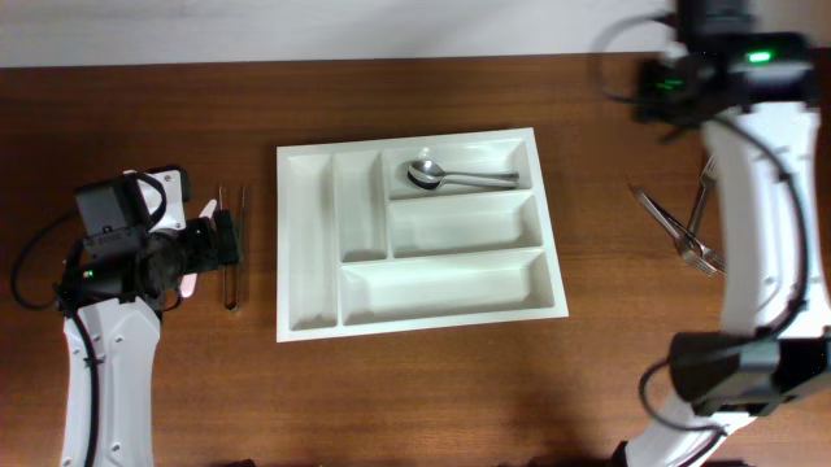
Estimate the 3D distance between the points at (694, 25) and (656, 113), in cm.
12.8
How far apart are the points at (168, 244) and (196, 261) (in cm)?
5.9
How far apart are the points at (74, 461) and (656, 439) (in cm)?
53.3
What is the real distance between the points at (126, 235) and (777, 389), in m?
0.598
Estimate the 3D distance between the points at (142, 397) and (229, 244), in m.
0.272
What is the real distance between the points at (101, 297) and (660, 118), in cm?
57.9
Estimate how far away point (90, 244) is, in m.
0.570
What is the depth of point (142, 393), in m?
0.478
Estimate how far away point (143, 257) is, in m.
0.551
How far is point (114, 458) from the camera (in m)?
0.419
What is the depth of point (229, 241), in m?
0.720
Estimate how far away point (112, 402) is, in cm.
44.7
